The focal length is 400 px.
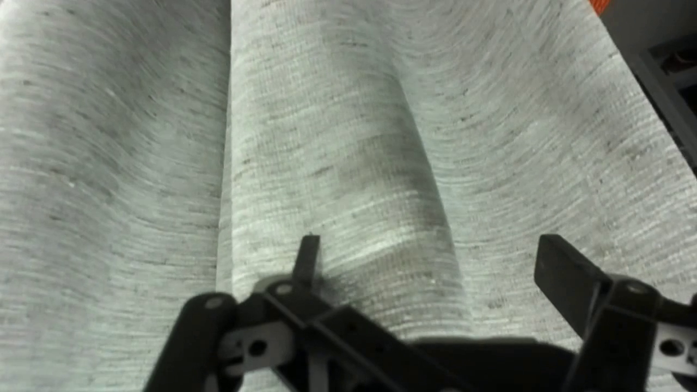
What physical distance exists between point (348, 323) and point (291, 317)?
0.059 ft

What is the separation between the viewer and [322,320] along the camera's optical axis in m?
0.094

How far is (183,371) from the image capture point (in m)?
0.085

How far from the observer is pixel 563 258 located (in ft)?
0.455

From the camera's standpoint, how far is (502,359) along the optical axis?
0.090m

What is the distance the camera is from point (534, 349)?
0.306ft

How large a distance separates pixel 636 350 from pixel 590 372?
0.67 inches

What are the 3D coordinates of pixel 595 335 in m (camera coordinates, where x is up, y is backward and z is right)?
(-0.030, -0.088, 0.054)

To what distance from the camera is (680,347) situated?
0.367 ft

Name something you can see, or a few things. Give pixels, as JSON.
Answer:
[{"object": "curtain", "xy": [337, 135]}]

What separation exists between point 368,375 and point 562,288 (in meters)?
0.093

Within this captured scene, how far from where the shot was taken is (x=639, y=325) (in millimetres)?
92

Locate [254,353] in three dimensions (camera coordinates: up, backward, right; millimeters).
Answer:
(-44, -114, -28)

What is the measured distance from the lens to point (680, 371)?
113 millimetres
